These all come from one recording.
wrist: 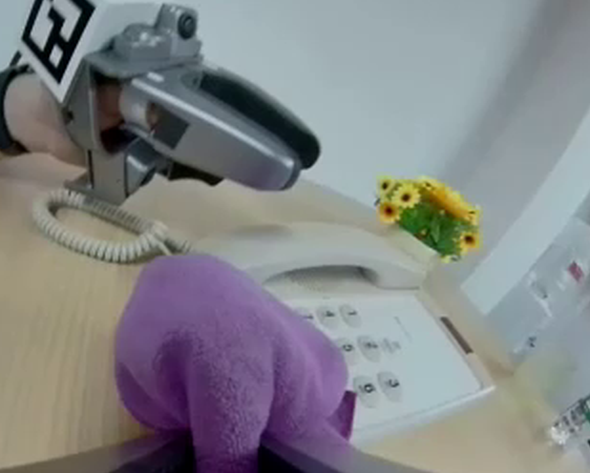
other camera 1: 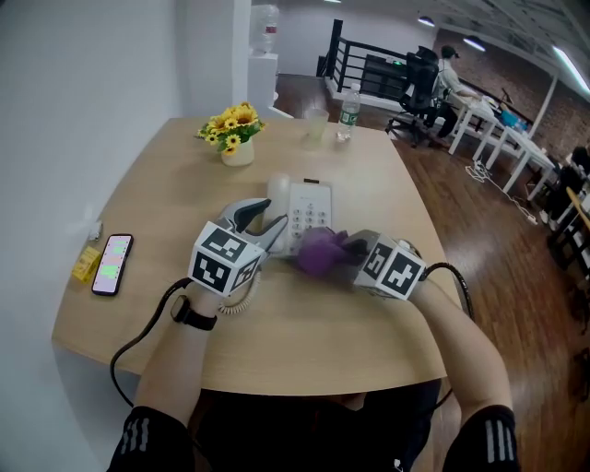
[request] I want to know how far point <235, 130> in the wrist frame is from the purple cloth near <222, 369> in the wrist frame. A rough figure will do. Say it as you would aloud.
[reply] One hundred thirteen millimetres.
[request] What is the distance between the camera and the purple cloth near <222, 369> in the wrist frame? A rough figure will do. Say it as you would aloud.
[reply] Eighty-six millimetres.
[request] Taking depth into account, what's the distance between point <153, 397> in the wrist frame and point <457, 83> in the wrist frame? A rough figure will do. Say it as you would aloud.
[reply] One thousand eighty-four millimetres.
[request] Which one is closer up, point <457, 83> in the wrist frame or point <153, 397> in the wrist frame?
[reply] Point <153, 397> in the wrist frame.
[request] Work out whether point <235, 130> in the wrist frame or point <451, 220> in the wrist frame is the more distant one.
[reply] Point <451, 220> in the wrist frame.
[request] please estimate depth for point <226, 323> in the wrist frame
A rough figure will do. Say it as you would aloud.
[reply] Ninety-seven millimetres.
